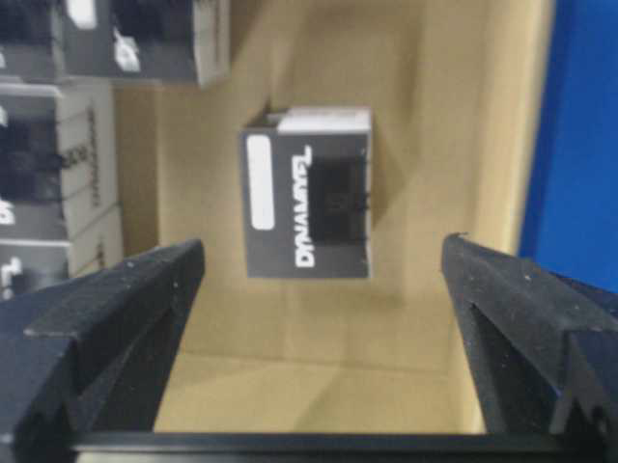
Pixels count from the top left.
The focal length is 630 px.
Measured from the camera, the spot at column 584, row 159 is 27.2 cm away.
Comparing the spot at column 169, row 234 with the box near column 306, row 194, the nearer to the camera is the box near column 306, row 194.
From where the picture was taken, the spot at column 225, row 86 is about 27.7 cm away.
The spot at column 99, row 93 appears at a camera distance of 26.9 cm.
